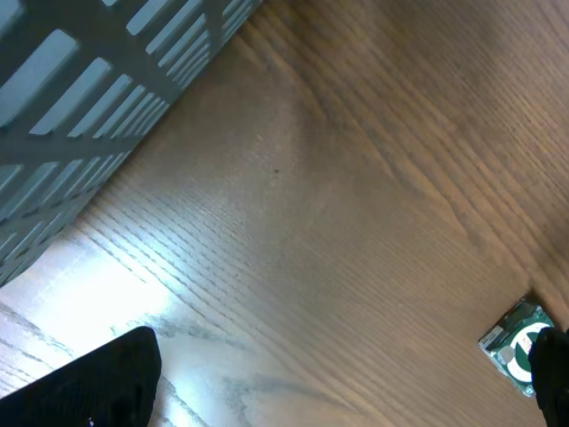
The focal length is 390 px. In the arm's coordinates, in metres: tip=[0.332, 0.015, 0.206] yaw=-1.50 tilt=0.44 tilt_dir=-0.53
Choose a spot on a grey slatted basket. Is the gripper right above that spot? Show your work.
Grey slatted basket: at (80, 67)
Spot straight below the gripper: (270, 230)
Offset right in the image ~ -0.067 m
Offset up in the image ~ 0.074 m
Image right, in the arm's axes = (cos(yaw), sin(yaw)) = (cos(-1.50), sin(-1.50)) = (0.071, -0.997)
Image up, in the arm's axes = (-sin(yaw), cos(yaw)) = (0.997, 0.071)
Move = offset right * image right + offset up * image up = -0.067 * (0.071, -0.997) + 0.074 * (0.997, 0.071) = (0.069, 0.072) m
Target = tip + move = (0.332, 0.015) + (0.069, 0.072) = (0.401, 0.087) m
Length of the move = sqrt(0.069**2 + 0.072**2) = 0.100 m
Lined up (within 0.02 m)? 0.100 >= 0.02, so no
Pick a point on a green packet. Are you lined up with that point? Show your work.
Green packet: at (506, 343)
Spot straight below the gripper: (270, 230)
Offset right in the image ~ 0.206 m
Offset up in the image ~ -0.105 m
Image right, in the arm's axes = (cos(yaw), sin(yaw)) = (cos(-1.50), sin(-1.50)) = (0.071, -0.997)
Image up, in the arm's axes = (-sin(yaw), cos(yaw)) = (0.997, 0.071)
Move = offset right * image right + offset up * image up = 0.206 * (0.071, -0.997) + (-0.105) * (0.997, 0.071) = (-0.090, -0.213) m
Target = tip + move = (0.332, 0.015) + (-0.090, -0.213) = (0.242, -0.198) m
Length of the move = sqrt((-0.090)**2 + (-0.213)**2) = 0.231 m
Lined up (within 0.02 m)? 0.231 >= 0.02, so no
